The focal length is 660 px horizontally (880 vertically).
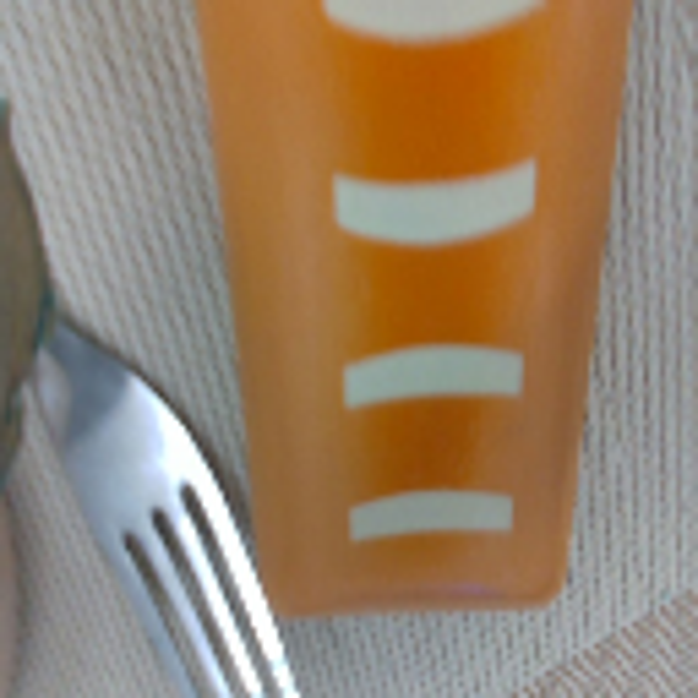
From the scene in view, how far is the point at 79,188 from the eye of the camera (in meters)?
0.094

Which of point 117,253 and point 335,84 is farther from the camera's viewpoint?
point 117,253

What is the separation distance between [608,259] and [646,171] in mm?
10

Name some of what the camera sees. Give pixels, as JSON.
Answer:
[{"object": "block", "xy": [449, 275]}]

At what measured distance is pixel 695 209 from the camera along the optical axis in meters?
0.095

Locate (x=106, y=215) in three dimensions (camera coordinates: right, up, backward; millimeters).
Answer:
(-35, 15, -96)

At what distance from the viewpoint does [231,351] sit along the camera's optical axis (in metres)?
0.103

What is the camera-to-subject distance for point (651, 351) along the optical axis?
4.01 inches

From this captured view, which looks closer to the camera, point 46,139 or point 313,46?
point 313,46

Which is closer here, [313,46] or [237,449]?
[313,46]

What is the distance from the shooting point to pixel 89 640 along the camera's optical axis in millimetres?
124

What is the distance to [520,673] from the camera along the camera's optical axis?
12.4 centimetres

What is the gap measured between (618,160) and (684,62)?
1.2cm

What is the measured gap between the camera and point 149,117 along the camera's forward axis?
91 mm

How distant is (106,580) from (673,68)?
4.27 inches

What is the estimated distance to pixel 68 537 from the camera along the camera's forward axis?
0.381 ft

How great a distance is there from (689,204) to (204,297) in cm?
7.0

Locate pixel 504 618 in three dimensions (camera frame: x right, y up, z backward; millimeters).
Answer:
(28, -35, -120)
